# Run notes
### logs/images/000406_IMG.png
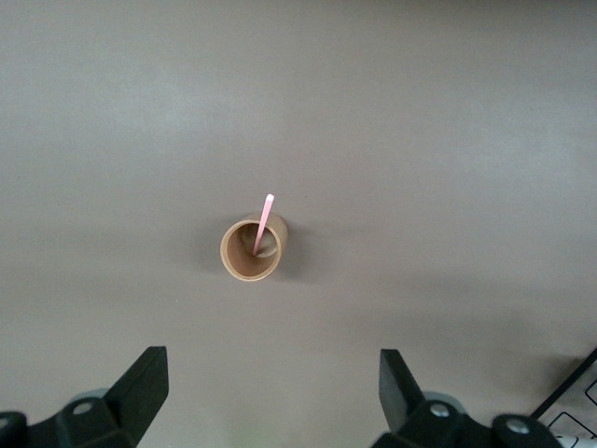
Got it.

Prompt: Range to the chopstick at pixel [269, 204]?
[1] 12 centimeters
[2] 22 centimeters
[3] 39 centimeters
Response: 3

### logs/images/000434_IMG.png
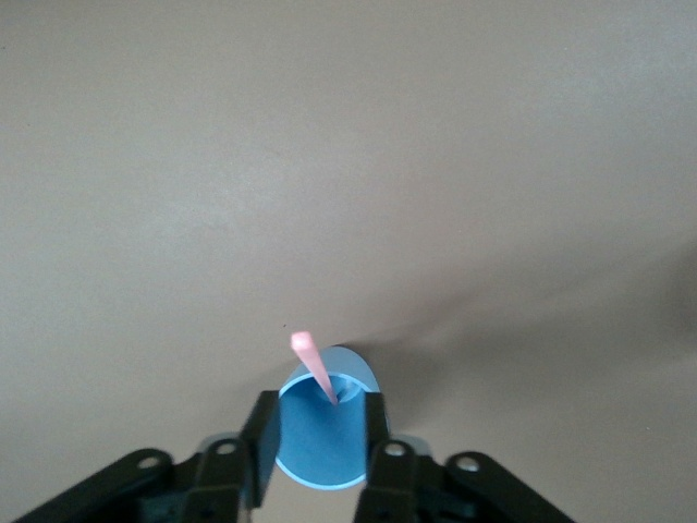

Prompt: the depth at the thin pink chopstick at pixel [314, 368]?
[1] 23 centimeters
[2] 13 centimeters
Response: 1

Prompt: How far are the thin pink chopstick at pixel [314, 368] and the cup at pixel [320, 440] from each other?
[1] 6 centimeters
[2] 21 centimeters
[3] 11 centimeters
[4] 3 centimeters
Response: 3

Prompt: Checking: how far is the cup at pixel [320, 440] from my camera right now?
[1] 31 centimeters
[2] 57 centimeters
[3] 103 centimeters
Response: 1

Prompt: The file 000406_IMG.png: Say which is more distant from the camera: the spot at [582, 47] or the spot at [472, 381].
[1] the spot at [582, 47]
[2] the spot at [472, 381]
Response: 2

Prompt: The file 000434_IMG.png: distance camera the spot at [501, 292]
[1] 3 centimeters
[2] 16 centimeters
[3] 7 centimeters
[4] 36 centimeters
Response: 4

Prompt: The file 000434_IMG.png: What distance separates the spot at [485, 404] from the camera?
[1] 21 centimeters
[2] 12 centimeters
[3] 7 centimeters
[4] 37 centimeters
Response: 4

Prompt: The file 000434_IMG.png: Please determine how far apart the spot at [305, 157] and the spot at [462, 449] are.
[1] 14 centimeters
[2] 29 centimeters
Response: 2

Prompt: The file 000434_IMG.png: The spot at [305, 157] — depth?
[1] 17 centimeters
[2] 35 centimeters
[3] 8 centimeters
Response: 2

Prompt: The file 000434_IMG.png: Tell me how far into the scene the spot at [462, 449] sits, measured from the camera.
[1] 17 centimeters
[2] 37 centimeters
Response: 2

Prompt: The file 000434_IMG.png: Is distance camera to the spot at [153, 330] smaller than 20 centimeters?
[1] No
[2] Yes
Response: 1

